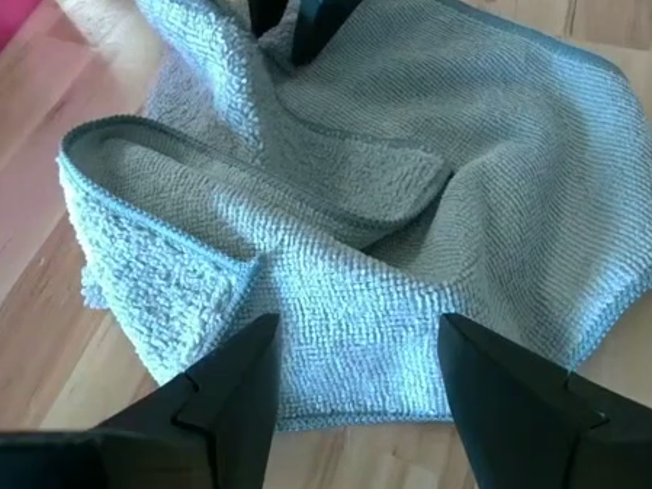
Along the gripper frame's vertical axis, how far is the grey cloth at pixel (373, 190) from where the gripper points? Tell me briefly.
Nudge it 1.7 centimeters up.
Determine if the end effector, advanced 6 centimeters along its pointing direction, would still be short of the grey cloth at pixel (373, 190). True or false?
true
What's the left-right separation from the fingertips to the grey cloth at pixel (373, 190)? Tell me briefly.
It comes to 0.8 centimeters right.
